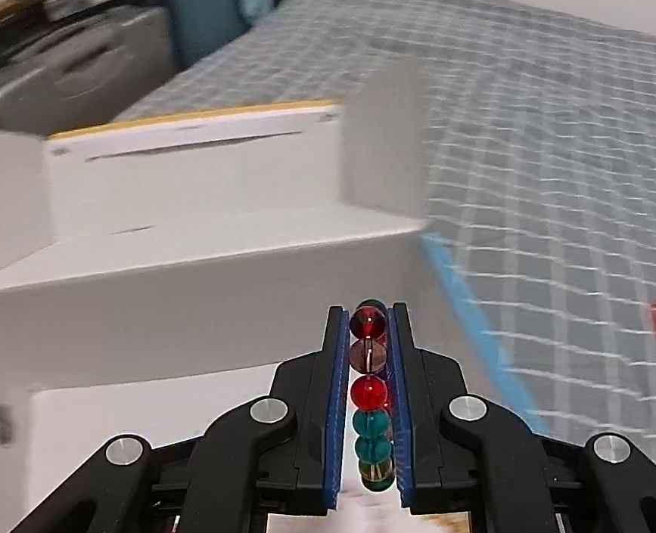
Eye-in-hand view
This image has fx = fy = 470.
camera range to the spot at pixel x=214, y=66 (inches)	32
line length the spot at pixel x=614, y=257 to the spot at pixel x=387, y=473 (inches)	18
straight-line distance the spot at pixel x=58, y=468 to the spot at pixel x=303, y=267 (inches)	10
nearest pick (the spot at pixel x=387, y=473, the spot at pixel x=303, y=267)	spot at pixel x=387, y=473
the spot at pixel x=25, y=100 observed depth (inches)	23
